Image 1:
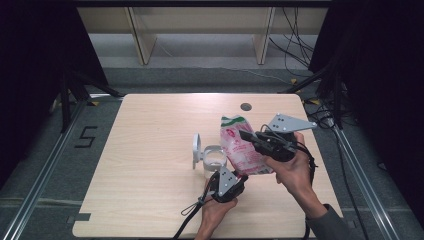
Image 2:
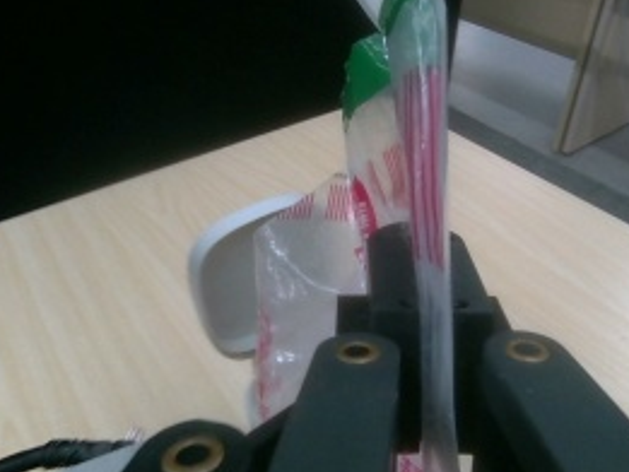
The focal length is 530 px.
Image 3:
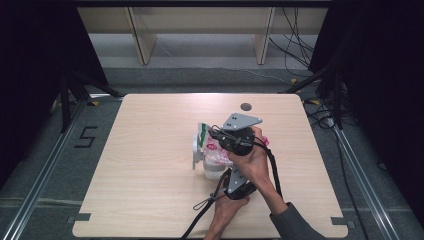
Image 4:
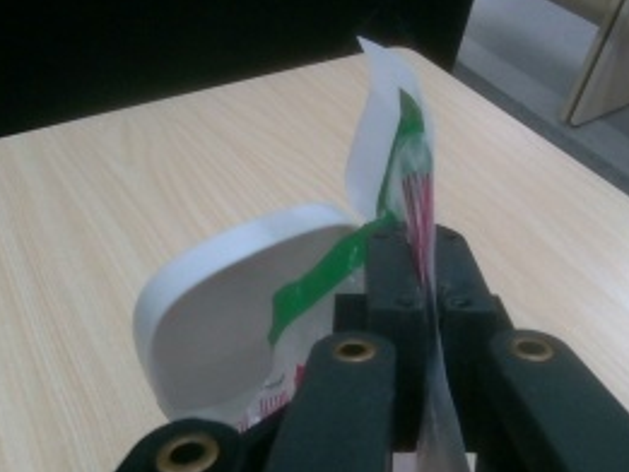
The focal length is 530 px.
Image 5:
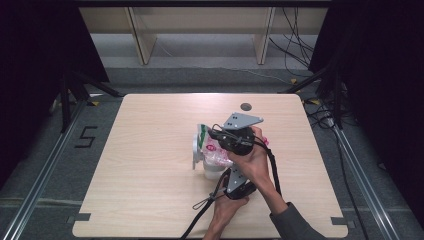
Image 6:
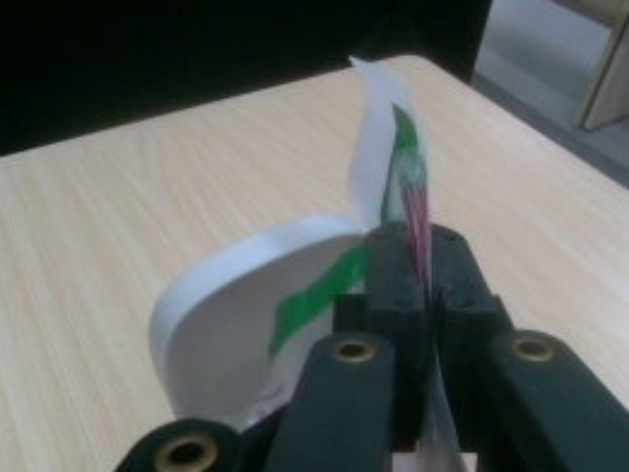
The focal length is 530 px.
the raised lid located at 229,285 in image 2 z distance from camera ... 0.8 feet
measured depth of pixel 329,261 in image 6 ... 0.5 feet
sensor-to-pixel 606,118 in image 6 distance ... 5.8 feet
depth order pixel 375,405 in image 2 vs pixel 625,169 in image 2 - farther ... pixel 625,169 in image 2
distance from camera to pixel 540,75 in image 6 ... 6.8 feet
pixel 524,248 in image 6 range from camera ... 1.3 feet
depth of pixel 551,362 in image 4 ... 0.2 feet
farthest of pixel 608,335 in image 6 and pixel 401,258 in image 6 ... pixel 608,335 in image 6
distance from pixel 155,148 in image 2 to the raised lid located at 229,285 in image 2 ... 2.2 feet
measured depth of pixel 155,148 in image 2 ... 2.8 feet
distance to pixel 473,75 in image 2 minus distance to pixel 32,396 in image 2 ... 6.8 feet
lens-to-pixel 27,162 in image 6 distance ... 1.5 feet
